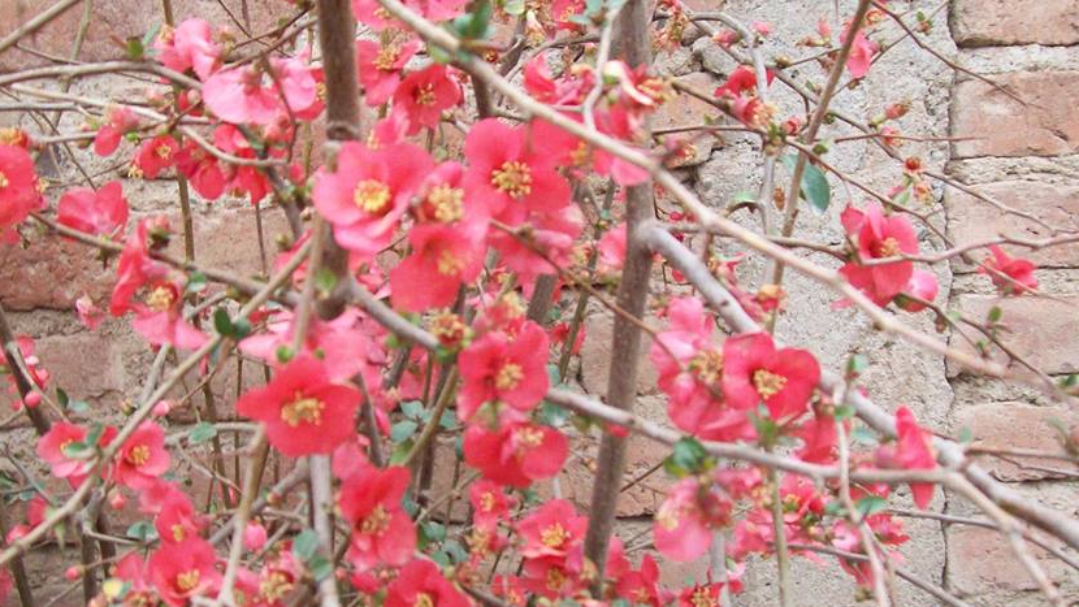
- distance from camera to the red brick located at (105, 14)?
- approximately 87.6cm
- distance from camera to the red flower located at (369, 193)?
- approximately 50.4cm
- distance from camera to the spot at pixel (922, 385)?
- approximately 88.1cm
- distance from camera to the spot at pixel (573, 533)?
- approximately 64.2cm
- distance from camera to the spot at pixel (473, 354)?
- approximately 51.9cm
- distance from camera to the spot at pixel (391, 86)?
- approximately 62.5cm
